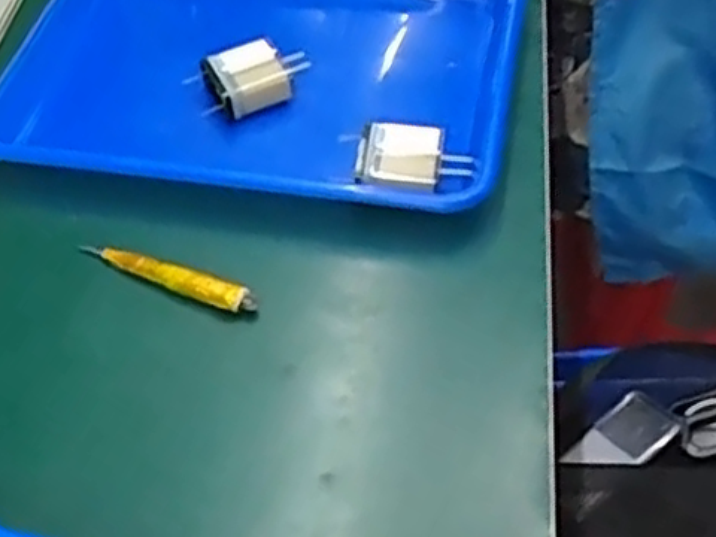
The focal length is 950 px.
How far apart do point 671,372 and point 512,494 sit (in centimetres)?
43.1

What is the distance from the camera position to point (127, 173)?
0.57m

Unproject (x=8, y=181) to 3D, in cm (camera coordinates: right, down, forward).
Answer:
(-21.9, -5.5, 58.6)

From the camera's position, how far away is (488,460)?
471mm

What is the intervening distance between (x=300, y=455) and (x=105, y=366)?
0.399 ft

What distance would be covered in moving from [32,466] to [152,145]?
21.3cm

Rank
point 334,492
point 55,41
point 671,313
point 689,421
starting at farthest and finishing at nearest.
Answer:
point 671,313, point 689,421, point 55,41, point 334,492

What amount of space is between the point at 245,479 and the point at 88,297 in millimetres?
150

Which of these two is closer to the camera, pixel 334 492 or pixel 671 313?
pixel 334 492

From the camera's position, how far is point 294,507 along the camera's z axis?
460 millimetres

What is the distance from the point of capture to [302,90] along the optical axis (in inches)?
25.01

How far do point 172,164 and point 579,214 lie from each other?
549mm

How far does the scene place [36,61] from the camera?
0.69m

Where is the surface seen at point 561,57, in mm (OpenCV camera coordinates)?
(201, -208, 950)

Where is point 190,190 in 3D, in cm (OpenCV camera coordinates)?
(-10.0, -4.7, 56.4)

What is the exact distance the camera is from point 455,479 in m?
0.47

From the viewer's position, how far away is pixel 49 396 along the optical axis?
19.61 inches

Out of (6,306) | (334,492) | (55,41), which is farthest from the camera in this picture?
(55,41)

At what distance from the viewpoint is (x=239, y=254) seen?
54.8cm

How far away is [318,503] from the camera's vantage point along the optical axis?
460mm

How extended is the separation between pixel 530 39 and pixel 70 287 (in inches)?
13.70

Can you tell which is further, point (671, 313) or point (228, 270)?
point (671, 313)

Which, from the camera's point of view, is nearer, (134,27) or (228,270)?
(228,270)
